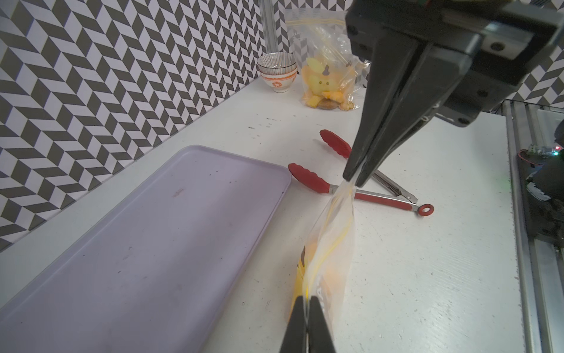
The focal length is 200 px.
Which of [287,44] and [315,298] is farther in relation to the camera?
[287,44]

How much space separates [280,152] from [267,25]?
1.786ft

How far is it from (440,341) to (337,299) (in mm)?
112

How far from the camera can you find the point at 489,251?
0.248 metres

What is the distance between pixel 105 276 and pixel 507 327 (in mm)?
504

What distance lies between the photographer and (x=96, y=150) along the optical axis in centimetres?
44.1

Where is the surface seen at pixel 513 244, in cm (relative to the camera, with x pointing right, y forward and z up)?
(31.6, 24.9, -8.6)

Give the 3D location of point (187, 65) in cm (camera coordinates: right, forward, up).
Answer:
(-24.4, 54.6, 26.9)

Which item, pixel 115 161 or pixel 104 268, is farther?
pixel 115 161

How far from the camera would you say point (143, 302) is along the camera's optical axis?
0.259m

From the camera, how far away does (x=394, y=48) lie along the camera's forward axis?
0.353ft

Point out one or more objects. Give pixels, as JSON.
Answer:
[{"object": "resealable bag", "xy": [333, 233]}]

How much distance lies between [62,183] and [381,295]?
585 mm

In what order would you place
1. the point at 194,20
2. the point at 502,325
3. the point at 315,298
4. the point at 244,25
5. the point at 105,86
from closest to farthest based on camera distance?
1. the point at 315,298
2. the point at 502,325
3. the point at 105,86
4. the point at 194,20
5. the point at 244,25

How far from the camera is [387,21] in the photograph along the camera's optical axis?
10.7cm

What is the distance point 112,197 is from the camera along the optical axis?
0.391 m

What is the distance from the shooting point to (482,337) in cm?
19.4

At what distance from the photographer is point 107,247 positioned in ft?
1.046
